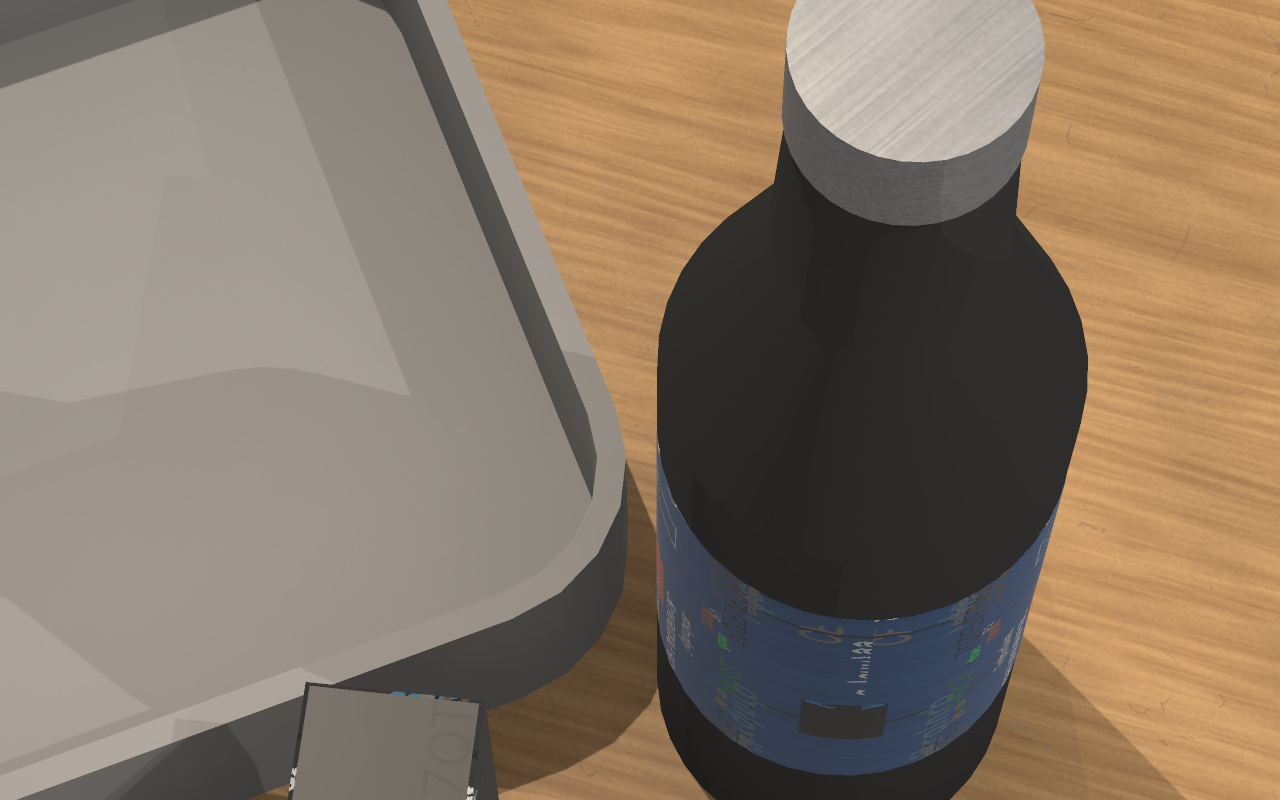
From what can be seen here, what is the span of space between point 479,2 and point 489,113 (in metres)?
0.061

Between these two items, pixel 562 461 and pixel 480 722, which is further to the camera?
pixel 562 461

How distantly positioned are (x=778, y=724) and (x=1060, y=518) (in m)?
0.098

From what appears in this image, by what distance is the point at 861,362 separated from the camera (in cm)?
47.5

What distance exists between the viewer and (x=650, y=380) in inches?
26.18

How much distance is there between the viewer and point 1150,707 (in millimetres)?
641

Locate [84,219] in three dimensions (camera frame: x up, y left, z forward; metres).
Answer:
(0.033, 0.101, 0.674)

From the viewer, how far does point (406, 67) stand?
686 millimetres

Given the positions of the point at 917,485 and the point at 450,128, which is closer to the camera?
the point at 917,485

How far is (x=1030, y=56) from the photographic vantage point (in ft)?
1.409

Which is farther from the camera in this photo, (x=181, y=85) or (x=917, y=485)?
(x=181, y=85)

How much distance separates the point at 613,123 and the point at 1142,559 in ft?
0.416

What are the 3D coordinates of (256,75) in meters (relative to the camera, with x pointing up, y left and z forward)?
(0.060, 0.071, 0.686)

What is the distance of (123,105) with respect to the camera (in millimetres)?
683

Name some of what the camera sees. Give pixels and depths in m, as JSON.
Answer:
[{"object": "bottle", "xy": [865, 418], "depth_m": 0.483}]

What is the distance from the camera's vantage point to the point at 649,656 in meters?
0.645

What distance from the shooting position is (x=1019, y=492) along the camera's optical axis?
1.653ft

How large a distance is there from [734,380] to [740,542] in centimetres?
3.1
